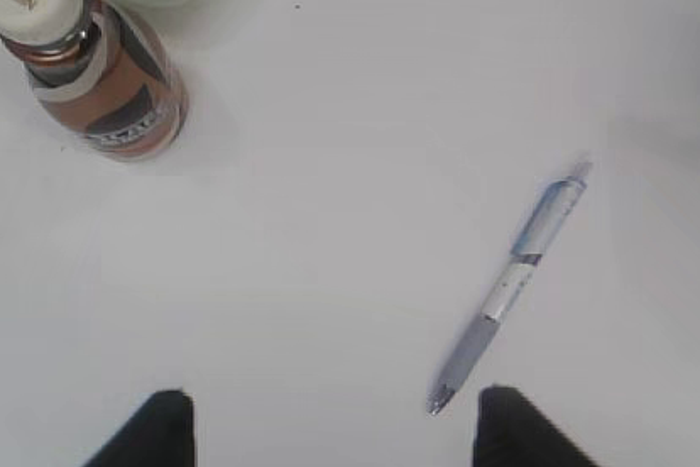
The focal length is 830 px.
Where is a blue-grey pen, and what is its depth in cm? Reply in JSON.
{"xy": [560, 197], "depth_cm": 41.9}
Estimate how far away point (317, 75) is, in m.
0.434
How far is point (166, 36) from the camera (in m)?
0.437
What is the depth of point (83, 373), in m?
0.419
